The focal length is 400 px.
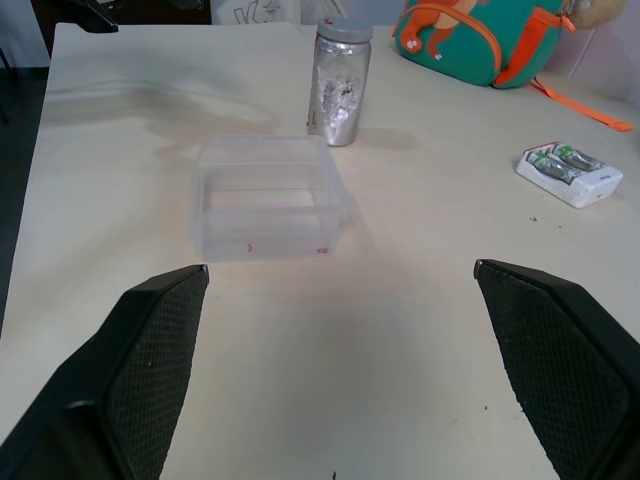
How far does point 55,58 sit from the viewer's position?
49.0cm

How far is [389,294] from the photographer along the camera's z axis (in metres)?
0.253

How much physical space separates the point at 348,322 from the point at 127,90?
1.253 ft

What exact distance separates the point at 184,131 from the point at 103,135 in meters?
0.073

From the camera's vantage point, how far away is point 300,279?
25.5 cm

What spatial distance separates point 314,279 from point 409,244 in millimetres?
83

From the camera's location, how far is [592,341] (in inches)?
2.46

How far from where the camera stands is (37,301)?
8.61 inches

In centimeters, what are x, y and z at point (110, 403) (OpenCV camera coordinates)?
(-2.9, 2.4, 5.6)

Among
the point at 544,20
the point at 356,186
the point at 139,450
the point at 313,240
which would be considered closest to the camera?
the point at 139,450

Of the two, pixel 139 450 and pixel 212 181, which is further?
pixel 212 181

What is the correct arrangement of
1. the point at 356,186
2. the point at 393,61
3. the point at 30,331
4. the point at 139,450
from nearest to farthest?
the point at 139,450
the point at 30,331
the point at 356,186
the point at 393,61

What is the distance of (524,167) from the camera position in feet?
1.290

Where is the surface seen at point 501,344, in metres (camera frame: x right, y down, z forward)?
(0.042, 0.024, 0.090)

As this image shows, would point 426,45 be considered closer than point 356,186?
No

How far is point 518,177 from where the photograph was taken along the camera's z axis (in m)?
0.396

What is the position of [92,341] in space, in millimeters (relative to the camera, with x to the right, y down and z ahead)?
(-37, 17, 64)

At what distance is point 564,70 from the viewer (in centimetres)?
67.1

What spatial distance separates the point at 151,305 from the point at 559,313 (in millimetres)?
73

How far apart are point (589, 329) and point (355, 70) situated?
1.113ft

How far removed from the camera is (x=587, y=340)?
0.063 metres

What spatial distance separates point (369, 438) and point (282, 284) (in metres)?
0.105

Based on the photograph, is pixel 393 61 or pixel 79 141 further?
pixel 393 61
